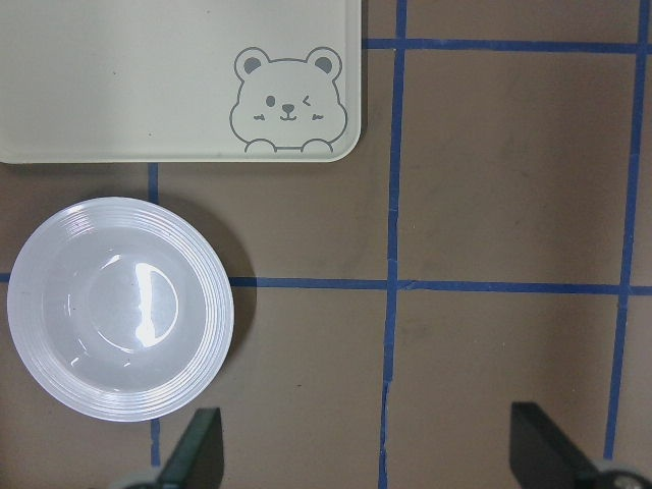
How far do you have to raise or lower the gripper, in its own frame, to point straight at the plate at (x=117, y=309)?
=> down by 1.5 inches
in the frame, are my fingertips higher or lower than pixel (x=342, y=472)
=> higher
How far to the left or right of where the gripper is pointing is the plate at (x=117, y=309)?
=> left by 9.1 inches
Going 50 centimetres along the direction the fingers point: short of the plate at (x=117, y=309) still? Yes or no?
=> no
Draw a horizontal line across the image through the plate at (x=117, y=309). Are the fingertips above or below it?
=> below
